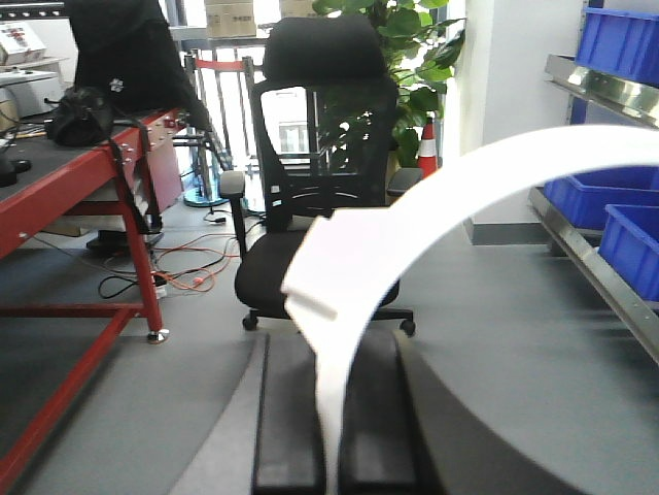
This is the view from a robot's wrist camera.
Q1. Range to the spot at column 614, row 53?
A1. 4.7 ft

Q2. Range to the blocky fitting seen at column 324, row 274?
A2. 0.3 ft

Q3. Tell me how far into the scene the spot at column 89, row 454 sits, measured from the camera.
A3. 4.8 ft

Q4. camera to the spot at column 405, row 319 longer than camera to the spot at column 95, row 458? (Y/N)
A4. Y

